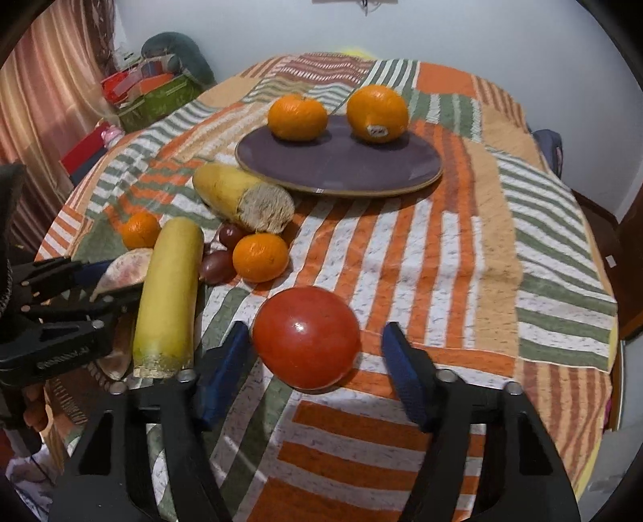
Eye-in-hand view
- How wide is the red tomato from the gripper's point of view? [centimetres]
- Approx. 4.5 cm.
- How far from the camera would you say the dark plate is? [centimetres]
- Approx. 21.2 cm.
- Please identify which of the red tomato and the striped blanket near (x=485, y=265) is nearest the camera.
- The red tomato.
